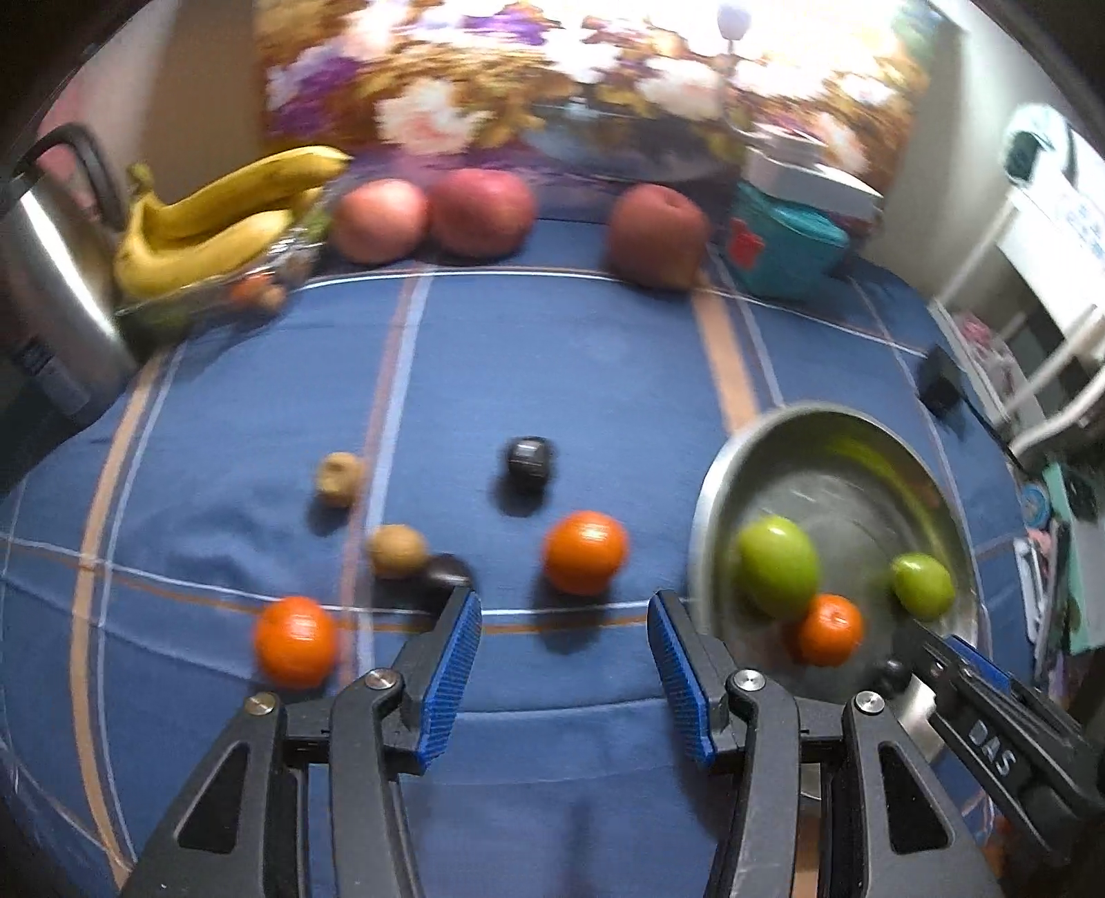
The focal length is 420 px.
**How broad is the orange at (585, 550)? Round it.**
Just about 3 cm.

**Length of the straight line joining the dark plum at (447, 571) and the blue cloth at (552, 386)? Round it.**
They're about 12 cm apart.

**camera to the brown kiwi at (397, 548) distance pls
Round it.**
17 cm or so.

